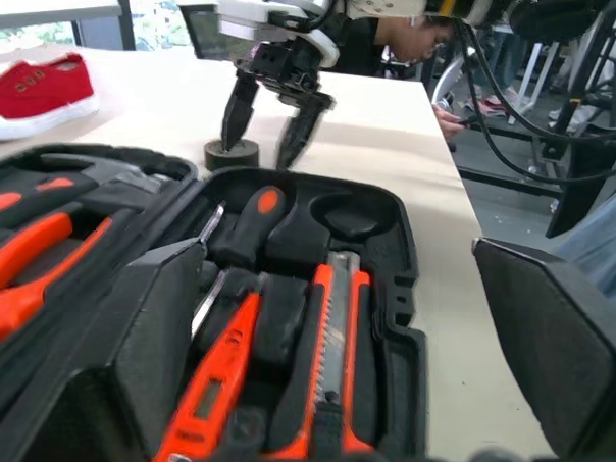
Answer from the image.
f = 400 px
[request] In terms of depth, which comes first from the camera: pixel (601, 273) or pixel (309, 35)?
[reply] pixel (309, 35)
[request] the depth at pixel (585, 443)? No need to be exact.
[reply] 64mm
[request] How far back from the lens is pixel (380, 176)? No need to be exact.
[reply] 359mm
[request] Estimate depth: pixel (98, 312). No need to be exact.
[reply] 64mm
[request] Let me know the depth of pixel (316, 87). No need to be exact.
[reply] 301mm
